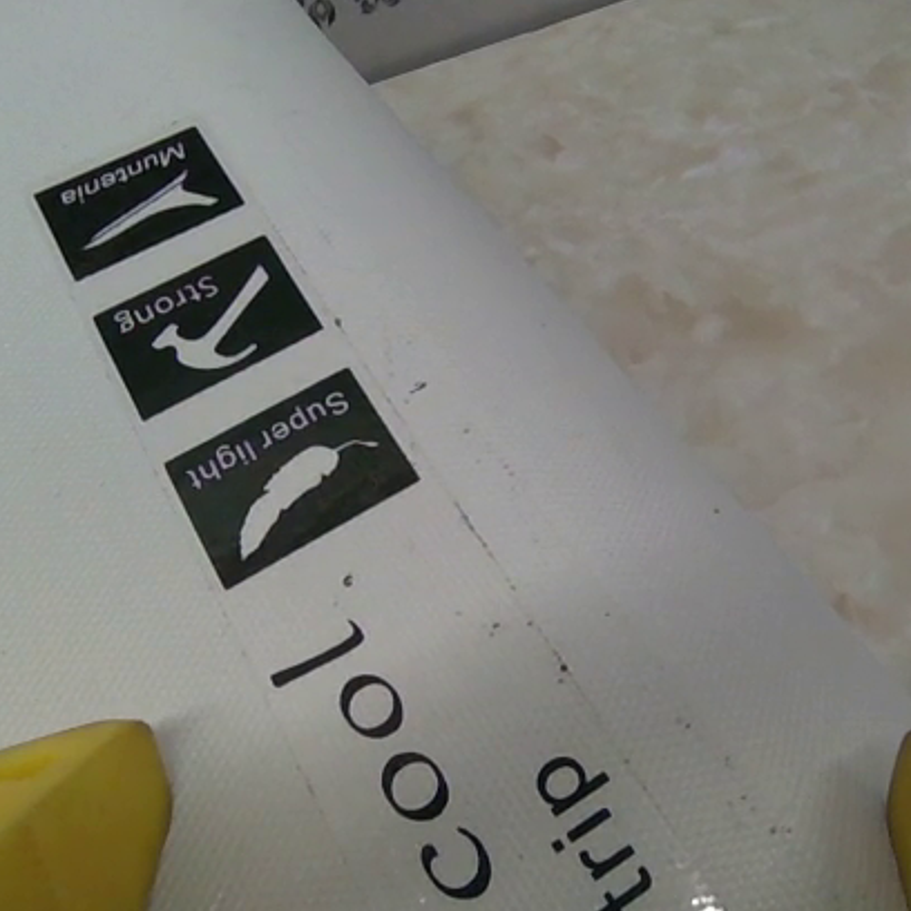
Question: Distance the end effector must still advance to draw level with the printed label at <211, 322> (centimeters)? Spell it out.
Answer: five centimetres

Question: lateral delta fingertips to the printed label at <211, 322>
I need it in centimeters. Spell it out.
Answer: four centimetres left

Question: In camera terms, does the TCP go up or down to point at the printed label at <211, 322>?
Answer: up

